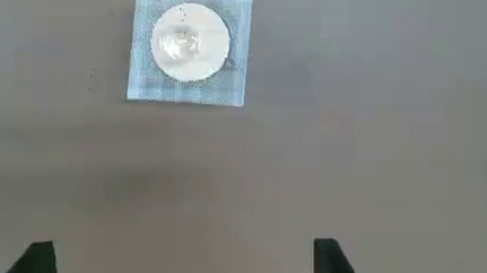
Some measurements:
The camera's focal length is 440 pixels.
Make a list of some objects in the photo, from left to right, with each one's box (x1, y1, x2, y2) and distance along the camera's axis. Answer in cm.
white round disc: [150, 2, 231, 82]; 45.8 cm
clear glass object: [159, 27, 200, 62]; 45.8 cm

